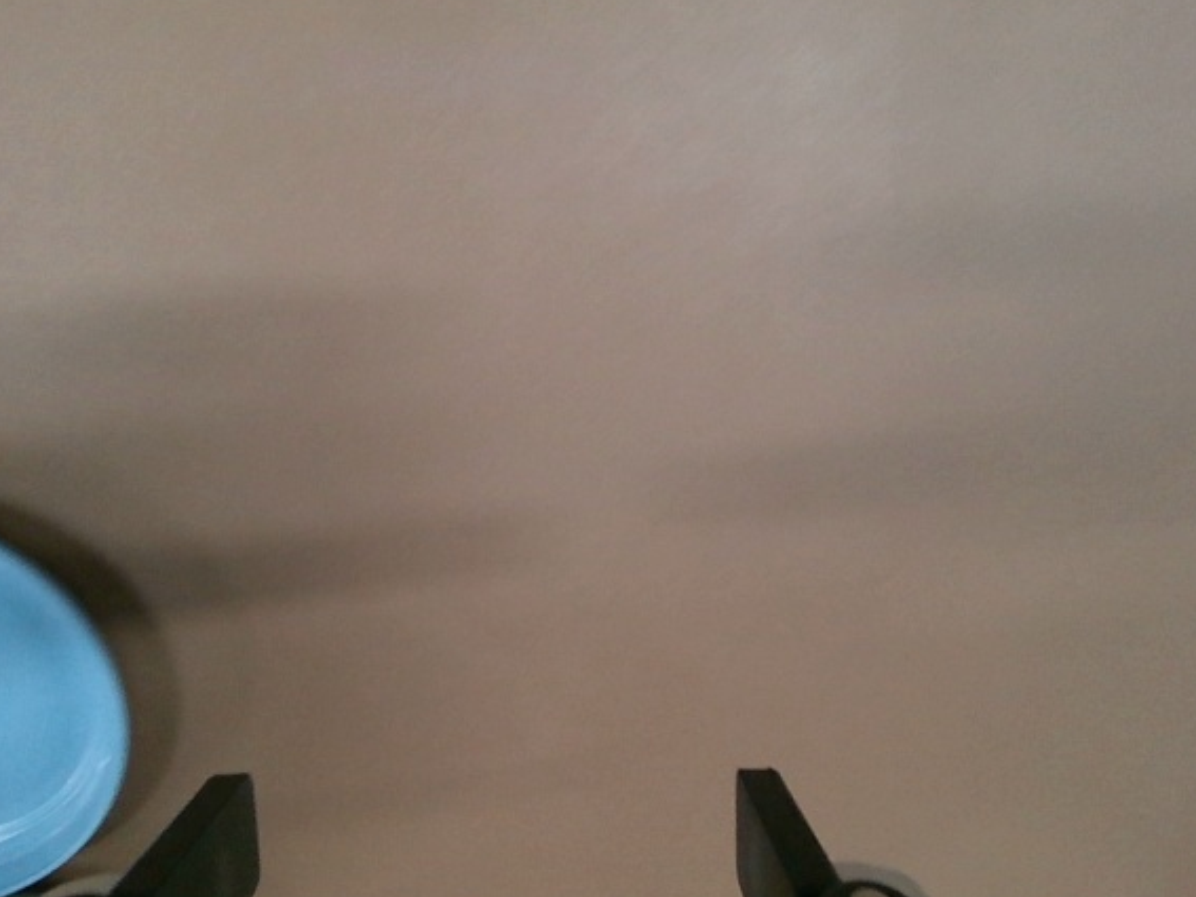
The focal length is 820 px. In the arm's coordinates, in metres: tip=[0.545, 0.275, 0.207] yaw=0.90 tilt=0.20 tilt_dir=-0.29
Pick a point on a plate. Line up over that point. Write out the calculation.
Plate: pixel (3, 739)
Going straight down, the gripper lands at: (487, 480)
Offset right in the image ≈ -0.227 m
Offset up in the image ≈ -0.114 m
Image right, in the arm's axes = (cos(yaw), sin(yaw)) = (cos(0.90), sin(0.90)) = (0.622, 0.783)
Image up, in the arm's axes = (-sin(yaw), cos(yaw)) = (-0.783, 0.622)
Move = offset right × image right + offset up × image up = -0.227 × (0.622, 0.783) + (-0.114) × (-0.783, 0.622) = (-0.052, -0.249) m
New position = tip + move = (0.545, 0.275) + (-0.052, -0.249) = (0.493, 0.026) m
Length of the move = √((-0.052)² + (-0.249)²) = 0.254 m
Already lined up (within 0.02 m)? 0.254 ≥ 0.02, so no
